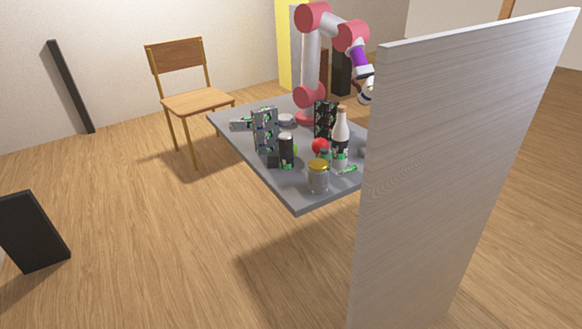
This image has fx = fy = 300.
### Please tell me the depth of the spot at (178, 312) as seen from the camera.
Roughly 132.0 cm.

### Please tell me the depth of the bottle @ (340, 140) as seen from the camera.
Roughly 102.8 cm.

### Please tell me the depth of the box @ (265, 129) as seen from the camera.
Roughly 115.2 cm.

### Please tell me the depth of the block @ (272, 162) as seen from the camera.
Roughly 109.8 cm.

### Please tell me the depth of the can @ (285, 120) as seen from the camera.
Roughly 138.3 cm.

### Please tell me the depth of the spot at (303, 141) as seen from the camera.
Roughly 127.8 cm.

